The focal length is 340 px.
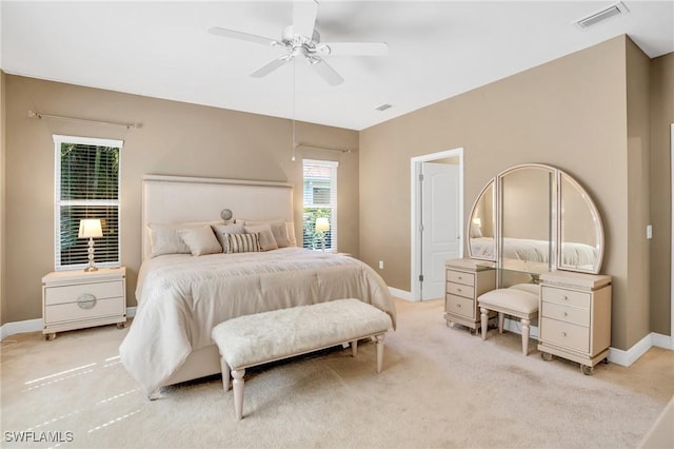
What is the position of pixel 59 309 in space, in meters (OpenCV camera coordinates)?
(-2.83, 0.87, 3.43)

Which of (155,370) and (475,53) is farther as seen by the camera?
(475,53)

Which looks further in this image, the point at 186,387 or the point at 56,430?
the point at 186,387

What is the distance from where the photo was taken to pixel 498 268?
3.66 m

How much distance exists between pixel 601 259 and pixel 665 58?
1981 mm

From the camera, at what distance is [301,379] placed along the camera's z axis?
2.60 meters

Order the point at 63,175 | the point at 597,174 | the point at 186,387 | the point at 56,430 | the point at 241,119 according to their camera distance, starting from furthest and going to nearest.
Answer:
the point at 241,119
the point at 63,175
the point at 597,174
the point at 186,387
the point at 56,430

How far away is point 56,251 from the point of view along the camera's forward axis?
3.79 m

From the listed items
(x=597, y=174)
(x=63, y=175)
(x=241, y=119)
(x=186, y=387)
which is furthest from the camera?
(x=241, y=119)

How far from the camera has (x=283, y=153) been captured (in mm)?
5211

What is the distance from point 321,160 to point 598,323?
163 inches

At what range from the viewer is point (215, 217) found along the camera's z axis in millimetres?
4535

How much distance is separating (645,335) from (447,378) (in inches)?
81.2

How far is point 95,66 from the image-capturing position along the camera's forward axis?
133 inches

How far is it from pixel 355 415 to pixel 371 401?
20 cm

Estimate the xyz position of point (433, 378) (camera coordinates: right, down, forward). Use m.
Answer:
(0.75, 1.20, 2.62)

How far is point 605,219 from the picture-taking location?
294cm

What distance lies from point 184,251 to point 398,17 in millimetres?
3185

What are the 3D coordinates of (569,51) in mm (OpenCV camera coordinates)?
(2127, -1587, 3074)

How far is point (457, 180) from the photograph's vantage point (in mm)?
5191

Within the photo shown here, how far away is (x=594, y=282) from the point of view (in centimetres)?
266

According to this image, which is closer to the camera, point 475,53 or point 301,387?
point 301,387

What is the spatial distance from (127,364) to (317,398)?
1.30 meters
